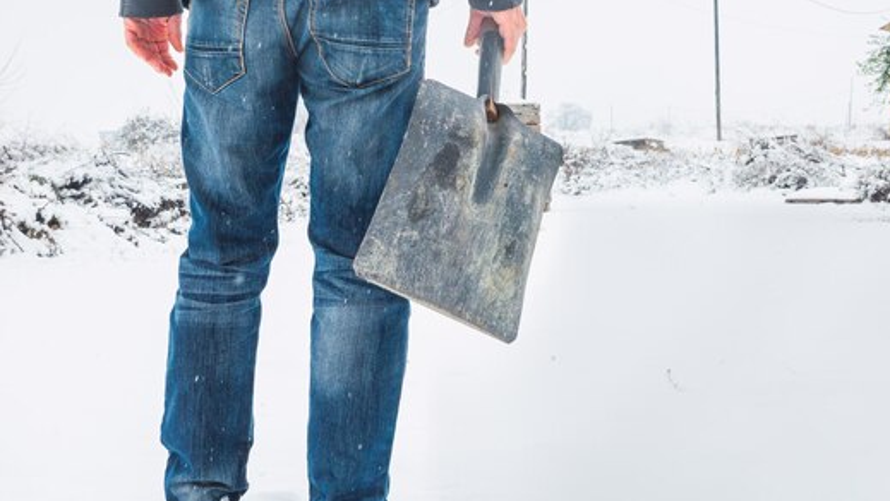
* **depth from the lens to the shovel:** 1.5 meters
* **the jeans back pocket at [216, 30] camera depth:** 1.5 meters
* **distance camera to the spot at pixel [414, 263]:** 1.5 meters
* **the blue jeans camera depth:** 1.6 meters
